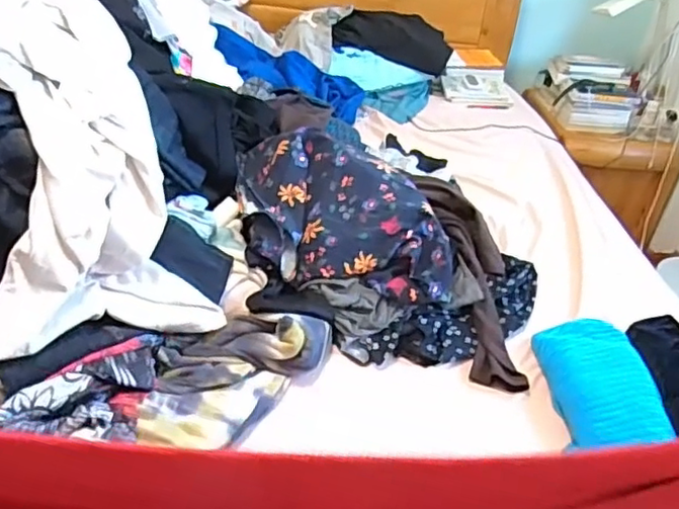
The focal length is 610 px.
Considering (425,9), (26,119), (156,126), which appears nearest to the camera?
(26,119)

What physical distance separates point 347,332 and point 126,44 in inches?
22.81

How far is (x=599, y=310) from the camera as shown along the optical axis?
1.131 meters

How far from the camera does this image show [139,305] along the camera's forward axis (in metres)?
0.883

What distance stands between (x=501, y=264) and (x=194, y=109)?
0.636 m

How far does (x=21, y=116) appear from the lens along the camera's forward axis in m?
0.766

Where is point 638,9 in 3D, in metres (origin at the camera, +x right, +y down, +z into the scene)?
(0.973, -0.798, 1.951)

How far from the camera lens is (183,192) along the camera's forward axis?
110.5 centimetres

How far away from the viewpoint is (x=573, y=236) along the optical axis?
136.1cm

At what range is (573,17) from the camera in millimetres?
2204

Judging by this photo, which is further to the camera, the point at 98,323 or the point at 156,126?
the point at 156,126

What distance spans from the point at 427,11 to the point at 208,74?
2.835ft

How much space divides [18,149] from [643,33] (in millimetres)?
1948

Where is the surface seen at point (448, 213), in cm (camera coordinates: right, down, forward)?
(21.0, -8.0, 117.1)

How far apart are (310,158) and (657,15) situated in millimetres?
1429

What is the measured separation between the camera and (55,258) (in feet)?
2.564

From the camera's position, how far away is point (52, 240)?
775 millimetres

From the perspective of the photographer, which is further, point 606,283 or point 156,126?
point 606,283

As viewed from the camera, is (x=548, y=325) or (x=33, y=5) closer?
(x=33, y=5)

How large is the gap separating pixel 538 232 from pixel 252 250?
67.9cm

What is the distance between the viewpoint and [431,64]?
1841 millimetres

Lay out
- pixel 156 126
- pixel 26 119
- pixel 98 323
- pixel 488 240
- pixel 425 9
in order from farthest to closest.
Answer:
1. pixel 425 9
2. pixel 488 240
3. pixel 156 126
4. pixel 98 323
5. pixel 26 119

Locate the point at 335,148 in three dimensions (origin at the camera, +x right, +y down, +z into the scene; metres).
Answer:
(-0.008, -0.209, 1.191)
